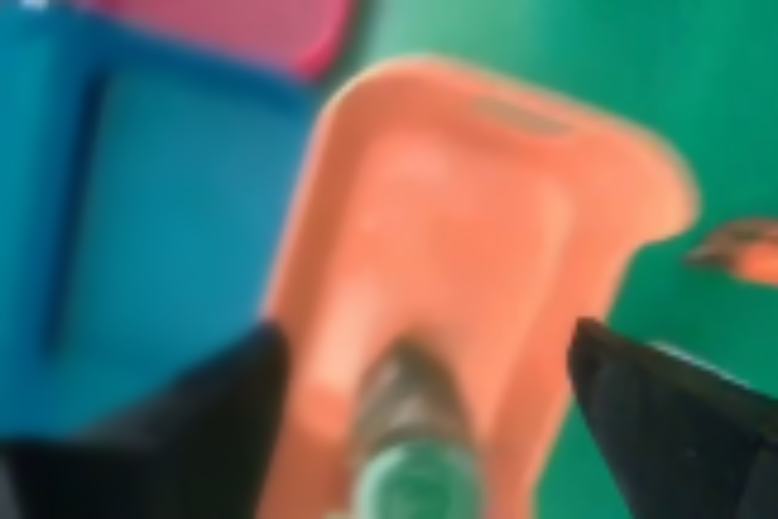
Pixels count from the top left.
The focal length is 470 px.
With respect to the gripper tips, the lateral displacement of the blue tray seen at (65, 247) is 186 mm to the left.
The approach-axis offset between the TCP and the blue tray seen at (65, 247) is 144 mm.
